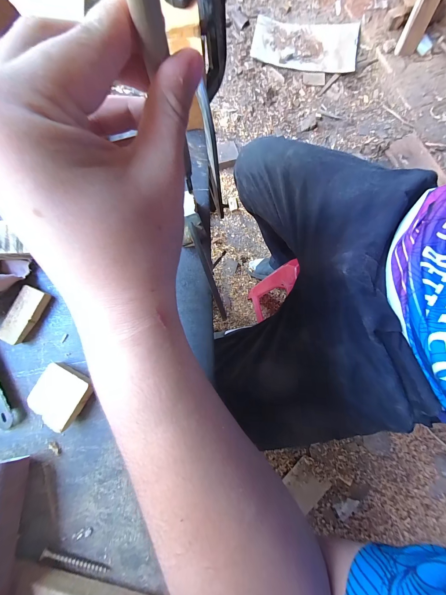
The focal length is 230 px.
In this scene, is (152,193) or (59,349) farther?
(59,349)

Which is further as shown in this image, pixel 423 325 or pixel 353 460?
pixel 353 460

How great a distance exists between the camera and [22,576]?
152mm

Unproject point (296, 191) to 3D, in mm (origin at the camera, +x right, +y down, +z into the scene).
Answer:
(144, -208, 448)

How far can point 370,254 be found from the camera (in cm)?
32.9

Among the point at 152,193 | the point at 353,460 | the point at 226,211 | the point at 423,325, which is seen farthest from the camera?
the point at 226,211

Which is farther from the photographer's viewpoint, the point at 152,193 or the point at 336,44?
the point at 336,44

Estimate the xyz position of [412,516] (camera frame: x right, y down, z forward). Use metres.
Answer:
(0.564, 0.654, 0.683)

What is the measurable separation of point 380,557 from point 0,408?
28.1 centimetres

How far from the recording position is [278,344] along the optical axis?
0.351m

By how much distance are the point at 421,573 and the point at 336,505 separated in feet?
2.714

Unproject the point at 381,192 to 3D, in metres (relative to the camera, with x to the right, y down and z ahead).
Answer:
(0.258, -0.170, 0.372)

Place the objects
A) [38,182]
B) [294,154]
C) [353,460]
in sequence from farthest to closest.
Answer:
[353,460], [294,154], [38,182]

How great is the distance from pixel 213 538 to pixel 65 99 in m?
0.184

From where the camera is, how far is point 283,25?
4.099ft

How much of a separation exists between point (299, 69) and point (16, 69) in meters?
1.658

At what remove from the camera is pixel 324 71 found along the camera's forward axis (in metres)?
1.200

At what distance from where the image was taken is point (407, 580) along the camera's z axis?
0.402ft

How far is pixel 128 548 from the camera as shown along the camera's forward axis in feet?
0.537

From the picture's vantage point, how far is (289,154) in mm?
468

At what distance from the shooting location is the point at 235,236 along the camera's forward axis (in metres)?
1.009

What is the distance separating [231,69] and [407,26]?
0.865 metres

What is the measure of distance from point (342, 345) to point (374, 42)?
1753 millimetres
